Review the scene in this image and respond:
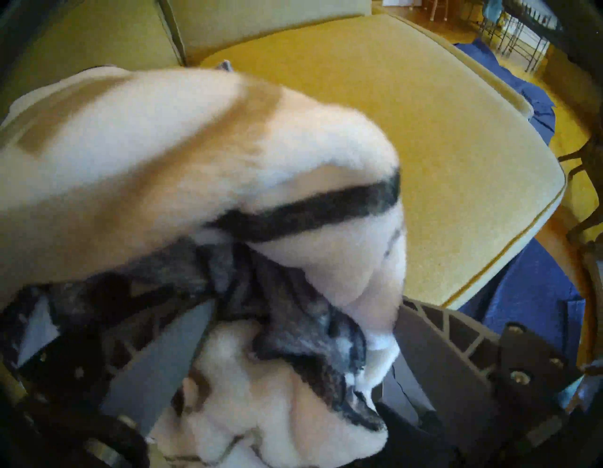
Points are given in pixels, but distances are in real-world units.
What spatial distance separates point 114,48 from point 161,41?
11.3 cm

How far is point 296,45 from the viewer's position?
407 millimetres

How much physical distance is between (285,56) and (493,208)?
429mm

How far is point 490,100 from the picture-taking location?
1.193 ft

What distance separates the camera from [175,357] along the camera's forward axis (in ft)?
0.243

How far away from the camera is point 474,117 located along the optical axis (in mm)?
334

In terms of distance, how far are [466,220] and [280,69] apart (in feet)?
1.233

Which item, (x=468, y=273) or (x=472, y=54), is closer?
(x=468, y=273)

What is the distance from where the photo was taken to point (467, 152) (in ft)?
0.981

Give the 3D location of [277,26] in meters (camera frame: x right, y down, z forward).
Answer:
(-0.060, -0.537, 0.511)

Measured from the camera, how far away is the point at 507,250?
0.277 metres

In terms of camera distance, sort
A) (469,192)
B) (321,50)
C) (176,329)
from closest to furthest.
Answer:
1. (176,329)
2. (469,192)
3. (321,50)

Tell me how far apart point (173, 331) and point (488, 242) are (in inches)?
13.63

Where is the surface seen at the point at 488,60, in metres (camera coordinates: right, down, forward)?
(1.844, -1.708, 1.707)

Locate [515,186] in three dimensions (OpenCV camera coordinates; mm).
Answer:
(317, -71, 288)

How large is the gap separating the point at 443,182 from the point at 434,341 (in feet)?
0.875

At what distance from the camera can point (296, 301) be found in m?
0.091

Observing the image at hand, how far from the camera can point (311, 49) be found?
39.9 centimetres

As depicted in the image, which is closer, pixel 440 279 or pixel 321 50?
pixel 440 279

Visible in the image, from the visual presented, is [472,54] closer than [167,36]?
No

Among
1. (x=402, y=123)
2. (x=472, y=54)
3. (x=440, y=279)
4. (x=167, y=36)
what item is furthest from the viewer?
(x=472, y=54)

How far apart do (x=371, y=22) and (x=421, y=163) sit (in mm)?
482

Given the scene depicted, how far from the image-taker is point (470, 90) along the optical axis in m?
0.368
